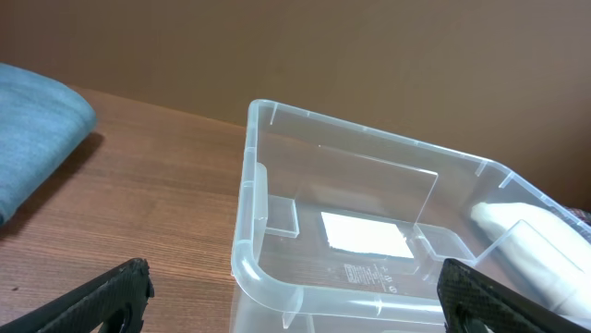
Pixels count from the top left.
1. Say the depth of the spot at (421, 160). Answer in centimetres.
42.1 cm.
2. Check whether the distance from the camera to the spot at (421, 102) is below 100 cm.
Yes.
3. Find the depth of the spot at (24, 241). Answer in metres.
0.262 m.
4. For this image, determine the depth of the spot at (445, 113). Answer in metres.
0.634 m.
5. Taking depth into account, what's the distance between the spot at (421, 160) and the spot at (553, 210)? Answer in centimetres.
15.9 cm.
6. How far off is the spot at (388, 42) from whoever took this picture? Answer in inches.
21.5 in.
